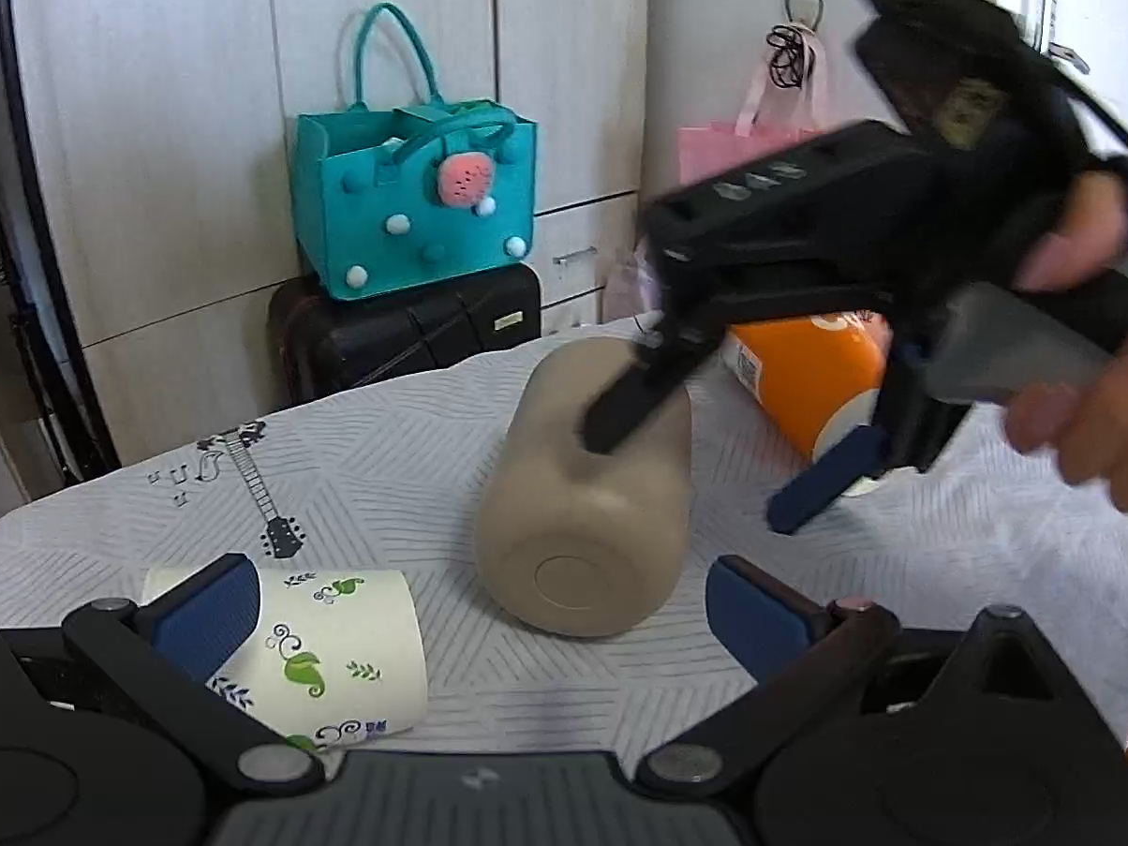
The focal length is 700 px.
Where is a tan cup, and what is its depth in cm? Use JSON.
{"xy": [584, 536], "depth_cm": 20.9}
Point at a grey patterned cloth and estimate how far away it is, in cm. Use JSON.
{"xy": [375, 476], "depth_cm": 31.7}
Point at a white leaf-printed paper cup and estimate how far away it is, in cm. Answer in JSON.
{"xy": [328, 667], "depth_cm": 17.9}
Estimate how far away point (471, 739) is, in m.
0.208
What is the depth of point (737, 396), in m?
0.372
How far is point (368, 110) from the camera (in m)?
0.853
